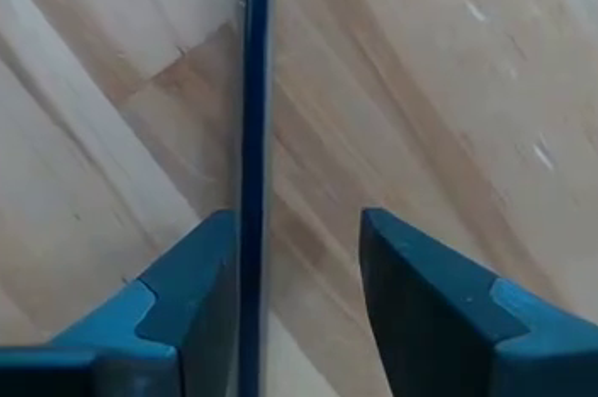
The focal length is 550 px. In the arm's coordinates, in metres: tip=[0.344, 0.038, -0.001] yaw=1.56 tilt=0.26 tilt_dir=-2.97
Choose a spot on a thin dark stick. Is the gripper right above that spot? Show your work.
Thin dark stick: at (255, 61)
Where the gripper would land: (305, 221)
Gap right in the image ≈ -0.010 m
Gap up in the image ≈ 0.033 m
Image right, in the arm's axes = (cos(yaw), sin(yaw)) = (cos(1.56), sin(1.56)) = (0.011, 1.000)
Image up, in the arm's axes = (-sin(yaw), cos(yaw)) = (-1.000, 0.011)
Move = gap right × image right + gap up × image up = -0.010 × (0.011, 1.000) + 0.033 × (-1.000, 0.011) = (-0.033, -0.010) m
Goal = tip + move = (0.344, 0.038) + (-0.033, -0.010) = (0.311, 0.028) m
Length of the move = √((-0.033)² + (-0.010)²) = 0.034 m
Lined up (within 0.02 m)? 0.034 ≥ 0.02, so no
